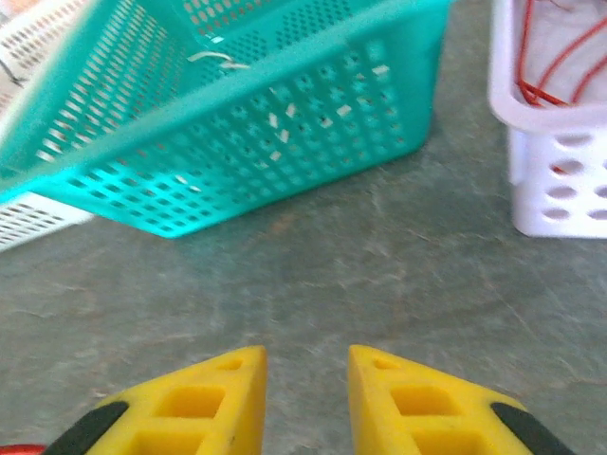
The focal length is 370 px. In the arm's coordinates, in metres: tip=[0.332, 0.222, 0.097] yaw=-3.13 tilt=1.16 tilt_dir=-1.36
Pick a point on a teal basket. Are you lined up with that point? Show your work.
Teal basket: at (177, 116)
Going straight down, the gripper lands at: (389, 420)
Offset right in the image ≈ -0.043 m
Offset up in the image ≈ 0.092 m
Image right, in the arm's axes = (cos(yaw), sin(yaw)) = (cos(-3.13), sin(-3.13)) = (-1.000, -0.012)
Image up, in the arm's axes = (-sin(yaw), cos(yaw)) = (0.012, -1.000)
Move = offset right × image right + offset up × image up = -0.043 × (-1.000, -0.012) + 0.092 × (0.012, -1.000) = (0.044, -0.091) m
New position = tip + move = (0.332, 0.222) + (0.044, -0.091) = (0.376, 0.131) m
Distance to move = √(0.044² + (-0.091)²) = 0.101 m
Lined up (within 0.02 m)? 0.101 ≥ 0.02, so no
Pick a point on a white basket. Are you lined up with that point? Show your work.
White basket: at (557, 146)
Going straight down, the gripper lands at: (389, 420)
Offset right in the image ≈ 0.078 m
Offset up in the image ≈ 0.060 m
Image right, in the arm's axes = (cos(yaw), sin(yaw)) = (cos(-3.13), sin(-3.13)) = (-1.000, -0.012)
Image up, in the arm's axes = (-sin(yaw), cos(yaw)) = (0.012, -1.000)
Move = offset right × image right + offset up × image up = 0.078 × (-1.000, -0.012) + 0.060 × (0.012, -1.000) = (-0.077, -0.061) m
New position = tip + move = (0.332, 0.222) + (-0.077, -0.061) = (0.255, 0.161) m
Distance to move = √((-0.077)² + (-0.061)²) = 0.098 m
Lined up (within 0.02 m)? 0.098 ≥ 0.02, so no
